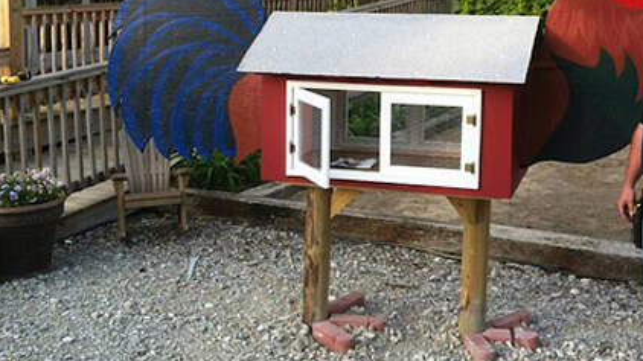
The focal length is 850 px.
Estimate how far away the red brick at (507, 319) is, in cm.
450.4
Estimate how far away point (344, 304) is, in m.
4.715
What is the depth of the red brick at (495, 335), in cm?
431.6
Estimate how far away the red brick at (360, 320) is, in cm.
450.0
